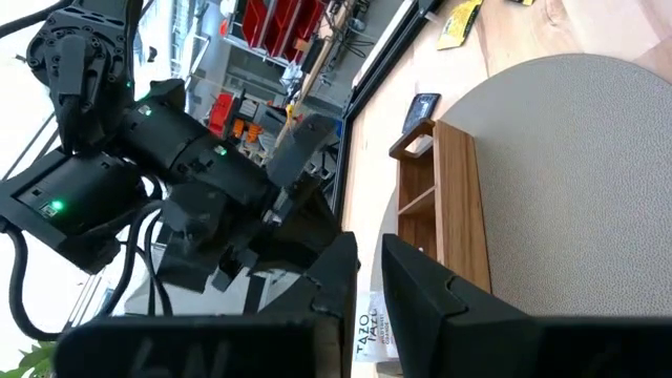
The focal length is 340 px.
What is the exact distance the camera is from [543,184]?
27.2 centimetres

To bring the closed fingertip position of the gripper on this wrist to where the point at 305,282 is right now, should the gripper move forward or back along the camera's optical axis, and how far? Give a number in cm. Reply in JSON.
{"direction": "back", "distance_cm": 3.8}

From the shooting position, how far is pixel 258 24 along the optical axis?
11.651ft

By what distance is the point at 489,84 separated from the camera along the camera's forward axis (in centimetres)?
37.5

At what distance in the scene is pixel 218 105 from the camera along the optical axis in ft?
9.806

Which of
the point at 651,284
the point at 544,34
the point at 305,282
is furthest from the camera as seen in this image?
the point at 544,34

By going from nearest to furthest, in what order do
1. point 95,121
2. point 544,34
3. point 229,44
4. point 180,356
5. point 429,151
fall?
point 180,356 < point 95,121 < point 544,34 < point 429,151 < point 229,44

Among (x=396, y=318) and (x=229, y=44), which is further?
(x=229, y=44)

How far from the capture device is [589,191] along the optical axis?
0.235 m

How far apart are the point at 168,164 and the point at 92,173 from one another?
0.045 metres

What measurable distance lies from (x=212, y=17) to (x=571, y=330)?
4.583m

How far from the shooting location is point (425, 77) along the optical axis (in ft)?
1.750

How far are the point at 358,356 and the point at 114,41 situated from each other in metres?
0.316

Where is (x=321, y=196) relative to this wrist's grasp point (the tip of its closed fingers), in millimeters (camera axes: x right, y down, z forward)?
(-24, -15, 161)

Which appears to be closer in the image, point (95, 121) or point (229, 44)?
point (95, 121)

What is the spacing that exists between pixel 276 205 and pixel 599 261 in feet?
0.707

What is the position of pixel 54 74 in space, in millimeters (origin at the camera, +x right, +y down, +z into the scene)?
(-189, -78, 223)

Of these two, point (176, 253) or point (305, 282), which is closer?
point (305, 282)

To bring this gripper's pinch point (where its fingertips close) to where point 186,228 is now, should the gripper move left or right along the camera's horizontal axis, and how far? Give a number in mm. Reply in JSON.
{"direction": "left", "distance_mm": 101}

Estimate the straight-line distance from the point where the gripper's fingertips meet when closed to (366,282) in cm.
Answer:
40.6

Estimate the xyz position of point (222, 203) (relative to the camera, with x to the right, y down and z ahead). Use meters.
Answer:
(-0.077, 0.007, 0.225)

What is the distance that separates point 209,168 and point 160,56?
439.4cm

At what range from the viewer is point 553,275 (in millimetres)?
240

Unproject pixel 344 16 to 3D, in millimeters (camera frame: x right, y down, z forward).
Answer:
(35, -995, 1914)

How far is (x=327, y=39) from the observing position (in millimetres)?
2072

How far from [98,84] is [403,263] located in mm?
245

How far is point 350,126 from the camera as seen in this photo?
82.1cm
